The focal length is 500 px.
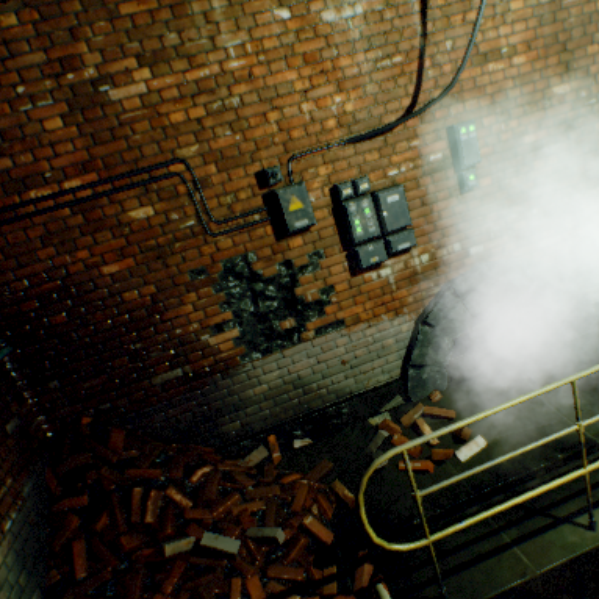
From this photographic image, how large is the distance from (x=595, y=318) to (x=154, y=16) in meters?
5.21

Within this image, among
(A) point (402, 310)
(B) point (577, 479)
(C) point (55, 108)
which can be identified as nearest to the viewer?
(B) point (577, 479)

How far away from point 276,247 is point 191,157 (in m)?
1.05

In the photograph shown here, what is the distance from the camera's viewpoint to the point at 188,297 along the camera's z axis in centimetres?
479

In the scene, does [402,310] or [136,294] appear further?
[402,310]

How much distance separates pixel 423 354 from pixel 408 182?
5.68 ft

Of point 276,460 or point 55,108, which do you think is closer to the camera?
point 55,108

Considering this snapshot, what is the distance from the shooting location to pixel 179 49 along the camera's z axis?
4412 mm

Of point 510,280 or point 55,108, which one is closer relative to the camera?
point 55,108

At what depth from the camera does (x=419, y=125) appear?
4.84 metres

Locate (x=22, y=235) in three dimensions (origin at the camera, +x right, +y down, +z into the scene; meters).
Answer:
(-2.25, -0.50, 4.48)

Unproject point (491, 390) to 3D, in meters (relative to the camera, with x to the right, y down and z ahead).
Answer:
(2.07, 0.98, 5.10)

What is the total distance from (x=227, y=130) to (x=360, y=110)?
4.00ft

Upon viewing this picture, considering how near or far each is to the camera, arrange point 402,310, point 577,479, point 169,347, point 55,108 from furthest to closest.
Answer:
point 402,310 → point 169,347 → point 55,108 → point 577,479

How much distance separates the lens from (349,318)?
200 inches

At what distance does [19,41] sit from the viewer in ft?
13.9

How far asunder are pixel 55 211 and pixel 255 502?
299cm

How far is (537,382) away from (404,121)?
2.98 meters

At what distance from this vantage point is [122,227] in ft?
15.1

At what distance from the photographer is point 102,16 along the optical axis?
429 centimetres

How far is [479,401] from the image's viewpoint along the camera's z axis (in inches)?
198

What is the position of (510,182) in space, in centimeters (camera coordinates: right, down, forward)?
(220, -119, 510)

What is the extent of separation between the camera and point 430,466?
4445mm
